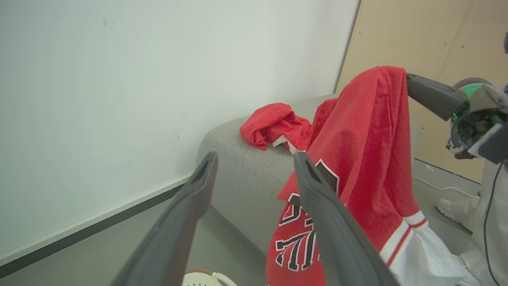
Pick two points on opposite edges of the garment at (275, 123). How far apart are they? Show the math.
True size ~ 11.6 cm
Opposite edges: (273, 146), (278, 103)
Apparent size = sqrt((278 - 273)**2 + (146 - 103)**2) = 43 px
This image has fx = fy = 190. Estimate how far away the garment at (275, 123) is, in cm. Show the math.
Depth = focal length * true size / apparent size = 190 * 11.6 / 43 = 51.3 cm
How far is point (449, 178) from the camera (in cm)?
117.3
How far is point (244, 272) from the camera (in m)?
0.553
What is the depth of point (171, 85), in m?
0.589
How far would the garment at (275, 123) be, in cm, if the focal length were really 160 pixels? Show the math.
Depth = focal length * true size / apparent size = 160 * 11.6 / 43 = 43.2 cm
